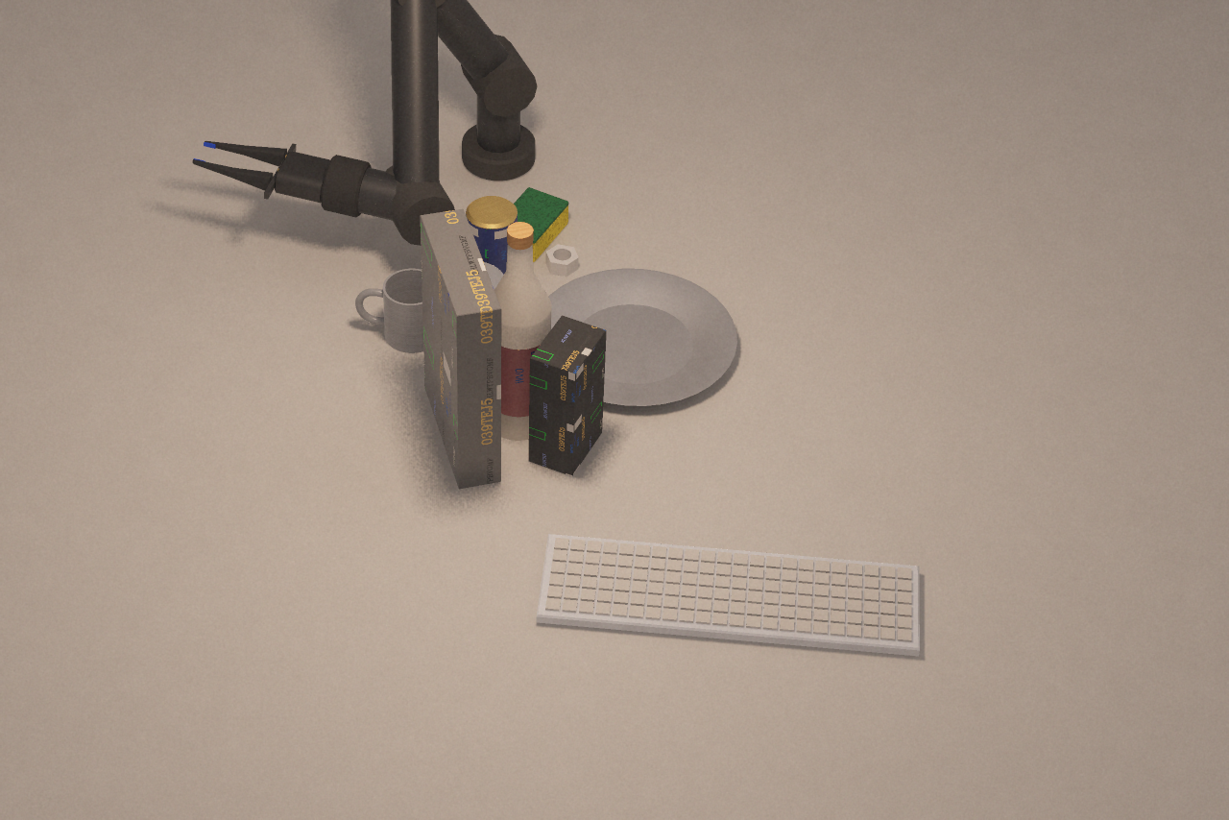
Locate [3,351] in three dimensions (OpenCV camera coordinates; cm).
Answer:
(-77.0, -7.3, 302.9)

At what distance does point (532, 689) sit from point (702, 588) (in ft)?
0.783

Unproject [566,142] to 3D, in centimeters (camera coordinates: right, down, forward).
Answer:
(-6.8, -37.6, 338.3)

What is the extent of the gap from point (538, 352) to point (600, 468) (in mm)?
188

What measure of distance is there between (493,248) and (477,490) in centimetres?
36.0

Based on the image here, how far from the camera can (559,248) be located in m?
3.182

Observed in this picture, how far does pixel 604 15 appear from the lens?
11.855 ft

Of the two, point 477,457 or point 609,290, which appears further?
point 609,290

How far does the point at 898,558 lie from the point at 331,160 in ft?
2.932

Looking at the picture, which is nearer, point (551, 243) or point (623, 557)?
point (623, 557)

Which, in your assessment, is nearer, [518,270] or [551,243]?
[518,270]

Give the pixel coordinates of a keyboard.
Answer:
(731, 594)

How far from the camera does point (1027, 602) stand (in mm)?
2780

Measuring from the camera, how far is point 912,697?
2671 mm

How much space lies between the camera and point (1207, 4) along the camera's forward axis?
3692mm

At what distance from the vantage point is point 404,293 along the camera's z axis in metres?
3.072

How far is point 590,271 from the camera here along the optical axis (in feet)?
10.440

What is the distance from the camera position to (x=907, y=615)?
2.738 m
